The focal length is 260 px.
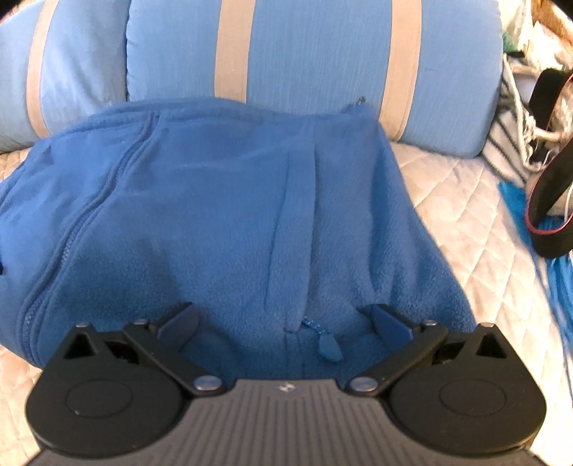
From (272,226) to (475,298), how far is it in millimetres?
170

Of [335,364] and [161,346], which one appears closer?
[161,346]

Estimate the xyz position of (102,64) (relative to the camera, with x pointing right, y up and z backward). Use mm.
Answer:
(-284, 274, -272)

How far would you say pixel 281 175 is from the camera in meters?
0.20

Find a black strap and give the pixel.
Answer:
(540, 195)

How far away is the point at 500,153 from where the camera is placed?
11.68 inches

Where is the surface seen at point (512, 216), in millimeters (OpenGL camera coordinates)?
(285, 31, -242)

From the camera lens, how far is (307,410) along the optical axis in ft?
0.16

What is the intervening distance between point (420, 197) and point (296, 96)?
0.21m

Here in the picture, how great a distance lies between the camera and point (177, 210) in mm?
189

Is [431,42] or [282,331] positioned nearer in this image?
[282,331]

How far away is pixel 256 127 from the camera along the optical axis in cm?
27.5

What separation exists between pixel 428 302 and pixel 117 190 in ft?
0.82

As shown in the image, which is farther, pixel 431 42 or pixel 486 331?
pixel 431 42

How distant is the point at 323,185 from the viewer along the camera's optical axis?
0.651 feet

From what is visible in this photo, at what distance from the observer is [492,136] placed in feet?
1.01

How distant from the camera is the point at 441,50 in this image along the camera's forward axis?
0.852 feet

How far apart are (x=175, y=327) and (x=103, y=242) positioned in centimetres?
9.0
